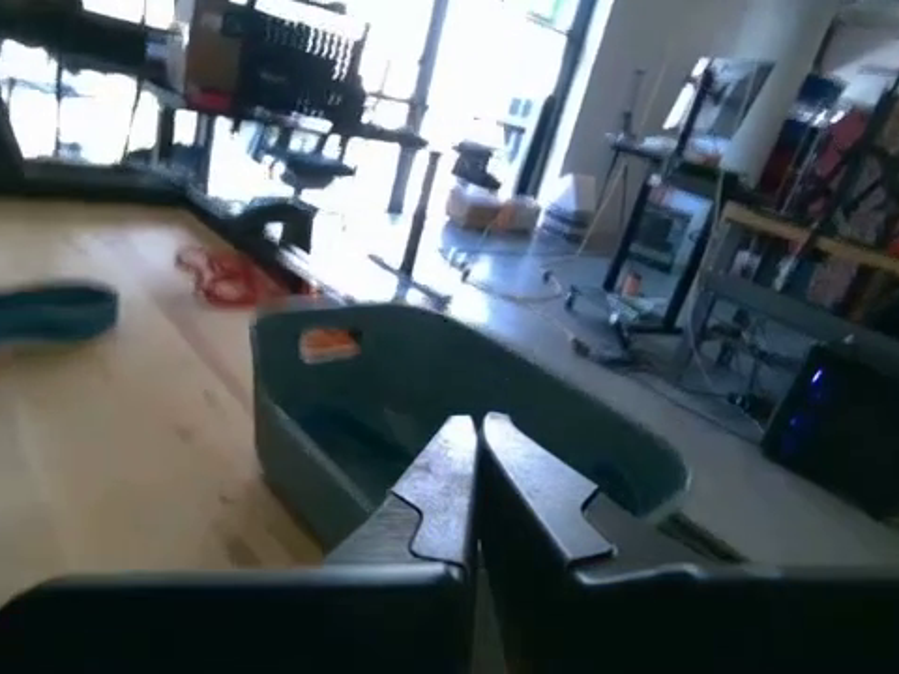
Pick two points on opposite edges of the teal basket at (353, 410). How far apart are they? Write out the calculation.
Actual span ≈ 12.7 cm
Edges: (257, 430), (596, 399)
Apparent span = √((596 - 257)² + (430 - 399)²) = 340 px
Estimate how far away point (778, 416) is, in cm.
241.5
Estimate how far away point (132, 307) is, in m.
0.35
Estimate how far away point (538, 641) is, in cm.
6.9
